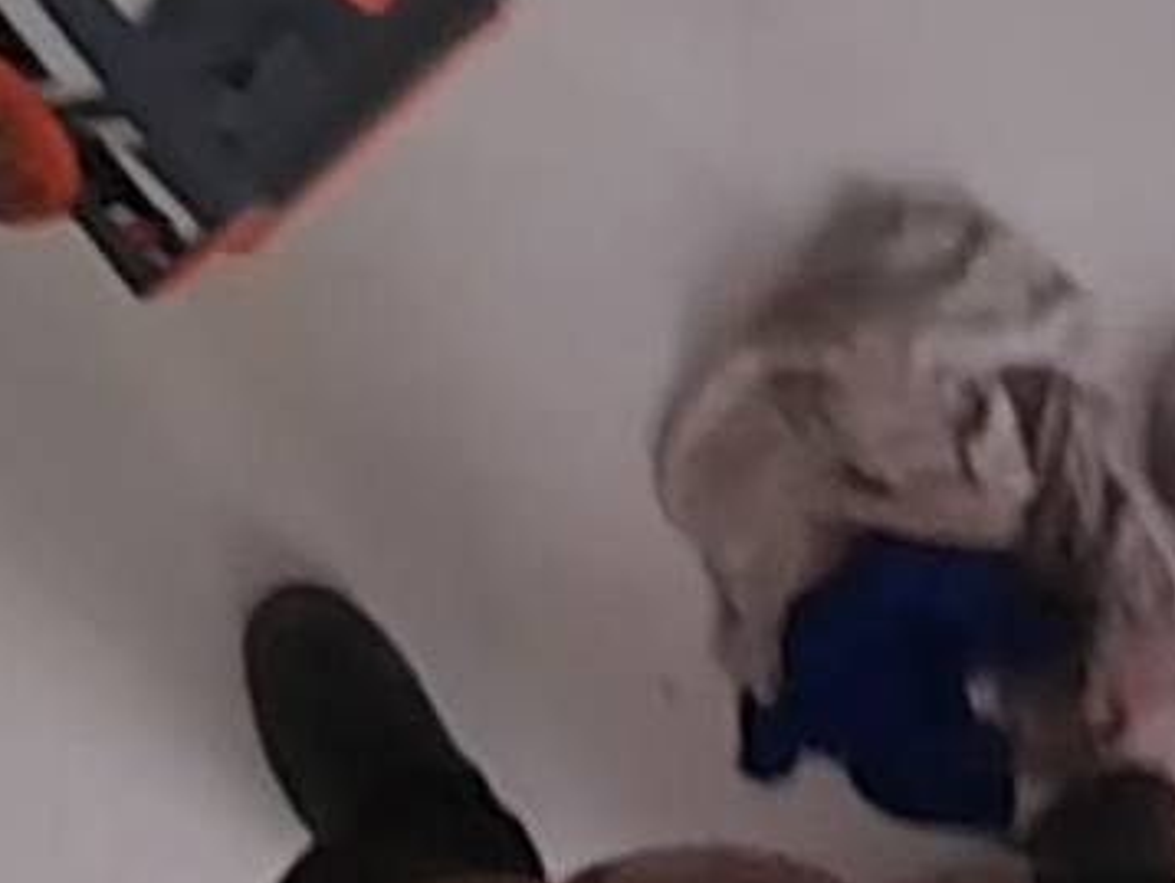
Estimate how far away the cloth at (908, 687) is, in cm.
127.3
